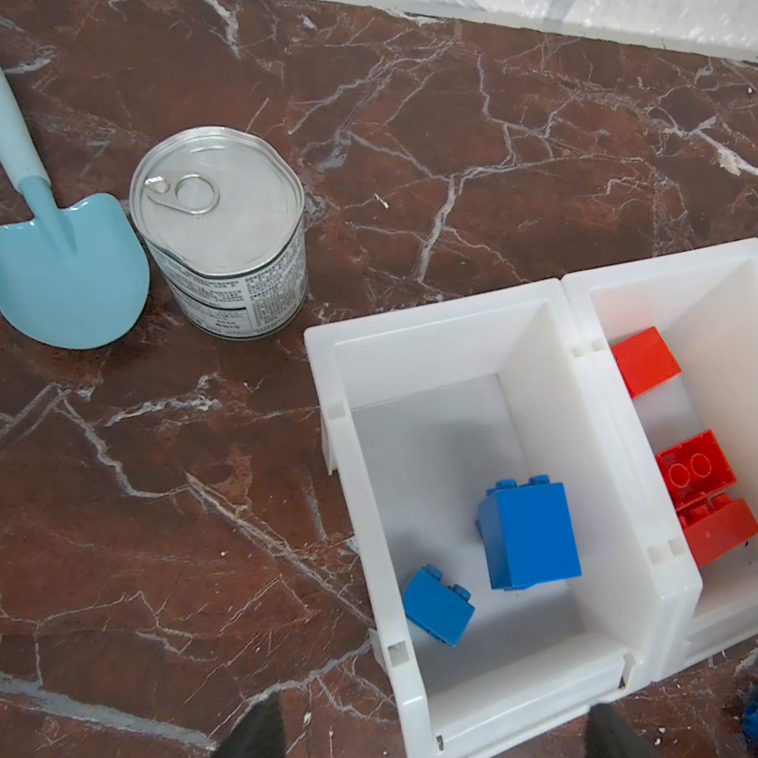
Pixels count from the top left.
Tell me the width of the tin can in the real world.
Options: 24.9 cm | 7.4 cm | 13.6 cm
7.4 cm
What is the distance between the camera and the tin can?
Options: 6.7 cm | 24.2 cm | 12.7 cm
24.2 cm
